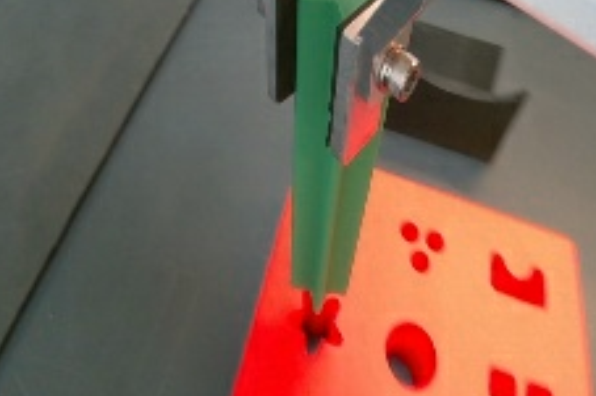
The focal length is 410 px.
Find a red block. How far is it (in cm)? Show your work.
Position in the image: (442, 394)
Edge pixels: (248, 347), (586, 347)
Span in pixels = 586 - 248 = 338 px
Real span: about 23.9 cm
Distance = focal length * real span / span in pixels = 410 * 23.9 / 338 = 29.0 cm
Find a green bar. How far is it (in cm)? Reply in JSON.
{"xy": [329, 198], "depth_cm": 17.6}
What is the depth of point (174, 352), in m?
0.32
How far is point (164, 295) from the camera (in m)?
0.34
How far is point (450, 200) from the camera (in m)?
0.34
